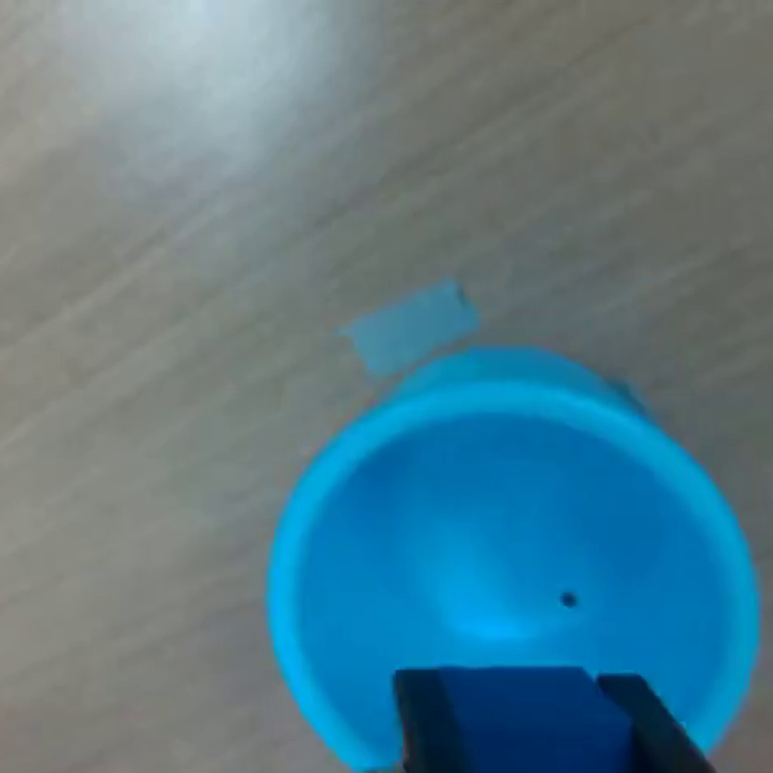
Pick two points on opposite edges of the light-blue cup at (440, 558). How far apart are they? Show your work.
Real size ≈ 9.5 cm
Endpoints: (270, 569), (746, 540)
Apparent size = √((746 − 270)² + (569 − 540)²) = 477 px
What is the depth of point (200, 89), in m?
0.26
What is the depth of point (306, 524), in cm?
20.7
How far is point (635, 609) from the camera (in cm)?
25.4
